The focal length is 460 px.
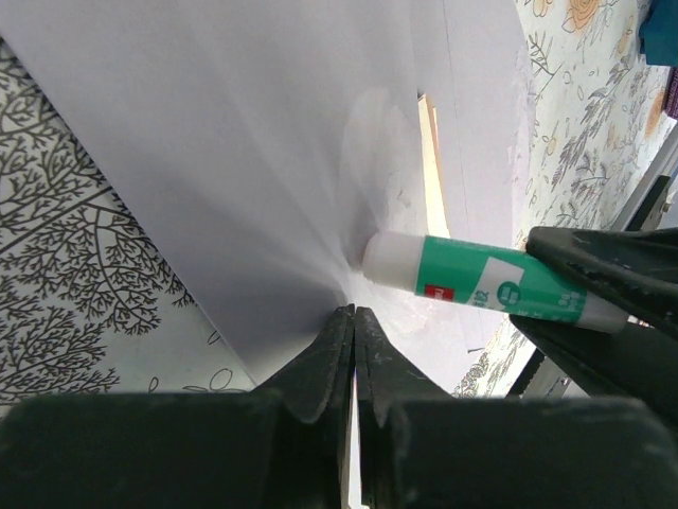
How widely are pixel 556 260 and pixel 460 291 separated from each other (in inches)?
1.09

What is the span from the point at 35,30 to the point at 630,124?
1.200ft

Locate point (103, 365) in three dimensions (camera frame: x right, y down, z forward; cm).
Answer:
(-5.1, 2.4, 10.0)

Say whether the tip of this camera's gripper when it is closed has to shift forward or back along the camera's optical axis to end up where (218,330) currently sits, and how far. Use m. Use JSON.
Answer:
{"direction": "back", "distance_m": 0.031}

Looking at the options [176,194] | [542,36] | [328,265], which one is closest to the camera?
[176,194]

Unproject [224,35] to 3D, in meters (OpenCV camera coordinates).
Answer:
(-0.023, -0.045, 0.094)

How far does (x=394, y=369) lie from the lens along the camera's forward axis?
9.0 cm

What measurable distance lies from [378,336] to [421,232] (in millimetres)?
67

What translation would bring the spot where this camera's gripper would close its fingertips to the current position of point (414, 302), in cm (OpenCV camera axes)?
(2.6, -0.1, 3.5)

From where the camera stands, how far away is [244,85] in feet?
0.33

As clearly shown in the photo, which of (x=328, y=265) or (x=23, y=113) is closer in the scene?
(x=23, y=113)

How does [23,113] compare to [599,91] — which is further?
[599,91]

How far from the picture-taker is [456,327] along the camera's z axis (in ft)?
0.72

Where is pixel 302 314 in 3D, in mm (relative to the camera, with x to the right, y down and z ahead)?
(-11, 18, 138)

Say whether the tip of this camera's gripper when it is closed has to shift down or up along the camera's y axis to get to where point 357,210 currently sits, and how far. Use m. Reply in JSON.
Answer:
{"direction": "up", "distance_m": 0.034}

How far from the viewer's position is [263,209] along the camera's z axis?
4.55 inches

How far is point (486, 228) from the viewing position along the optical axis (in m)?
0.21

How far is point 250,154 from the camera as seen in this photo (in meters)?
0.11

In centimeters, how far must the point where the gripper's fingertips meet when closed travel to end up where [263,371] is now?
3.4

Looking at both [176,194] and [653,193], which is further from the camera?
[653,193]

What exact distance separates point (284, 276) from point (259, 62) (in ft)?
0.18

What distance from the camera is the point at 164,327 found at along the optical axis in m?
0.11

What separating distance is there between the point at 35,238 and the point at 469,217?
0.517ft

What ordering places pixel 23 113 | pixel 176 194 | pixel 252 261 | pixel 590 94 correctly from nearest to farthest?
pixel 23 113, pixel 176 194, pixel 252 261, pixel 590 94

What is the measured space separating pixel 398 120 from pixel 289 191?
1.77 inches

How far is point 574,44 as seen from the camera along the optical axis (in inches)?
8.36

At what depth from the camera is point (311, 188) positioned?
4.91 inches
